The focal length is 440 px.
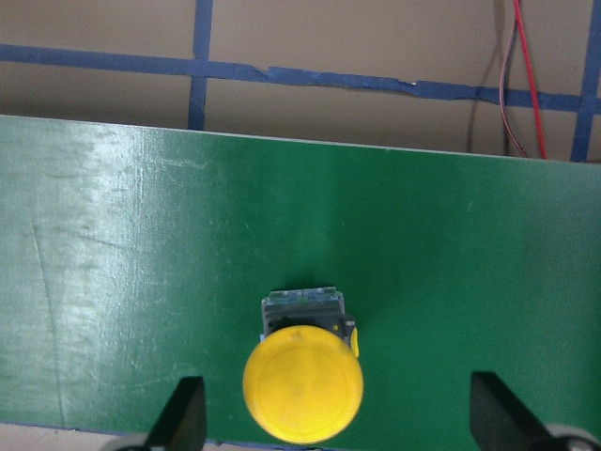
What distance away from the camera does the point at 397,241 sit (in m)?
0.205

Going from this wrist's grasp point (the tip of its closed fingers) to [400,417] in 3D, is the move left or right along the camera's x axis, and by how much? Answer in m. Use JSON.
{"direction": "right", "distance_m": 0.036}

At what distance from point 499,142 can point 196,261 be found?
193 millimetres

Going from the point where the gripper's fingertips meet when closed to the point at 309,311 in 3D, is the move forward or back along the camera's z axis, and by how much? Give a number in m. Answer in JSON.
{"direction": "forward", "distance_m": 0.025}

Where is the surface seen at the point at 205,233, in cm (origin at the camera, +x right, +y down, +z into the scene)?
(-4.6, 0.4, 20.7)

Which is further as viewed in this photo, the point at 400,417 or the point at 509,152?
the point at 509,152

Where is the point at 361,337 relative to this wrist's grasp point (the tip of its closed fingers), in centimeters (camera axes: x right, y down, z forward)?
(1.6, -0.4, 5.0)

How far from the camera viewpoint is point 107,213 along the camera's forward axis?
8.13 inches

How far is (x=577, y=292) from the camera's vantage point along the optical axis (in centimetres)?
20.6

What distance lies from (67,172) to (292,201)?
0.107 meters

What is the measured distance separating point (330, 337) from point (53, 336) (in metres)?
0.148

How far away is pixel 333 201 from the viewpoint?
0.203 meters

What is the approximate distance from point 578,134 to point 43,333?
1.046 feet

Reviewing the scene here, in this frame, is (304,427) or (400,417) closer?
(304,427)

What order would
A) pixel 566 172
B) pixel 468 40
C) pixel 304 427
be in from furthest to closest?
pixel 468 40, pixel 566 172, pixel 304 427

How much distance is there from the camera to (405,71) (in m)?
0.262

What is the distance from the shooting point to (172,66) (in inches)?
10.40

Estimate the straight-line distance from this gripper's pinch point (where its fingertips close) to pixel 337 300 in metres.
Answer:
0.045

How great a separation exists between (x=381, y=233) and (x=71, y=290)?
0.151 m

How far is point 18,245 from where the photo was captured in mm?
210

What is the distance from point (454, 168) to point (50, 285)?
200 millimetres

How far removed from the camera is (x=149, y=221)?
0.678 feet

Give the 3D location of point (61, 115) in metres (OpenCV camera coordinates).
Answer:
(-0.149, -0.068, 0.269)

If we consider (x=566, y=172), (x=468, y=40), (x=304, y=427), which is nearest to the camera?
(x=304, y=427)

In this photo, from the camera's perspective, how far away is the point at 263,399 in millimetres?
144

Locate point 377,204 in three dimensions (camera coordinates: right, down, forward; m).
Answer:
(0.035, -0.010, 0.203)

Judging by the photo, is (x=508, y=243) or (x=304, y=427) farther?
(x=508, y=243)
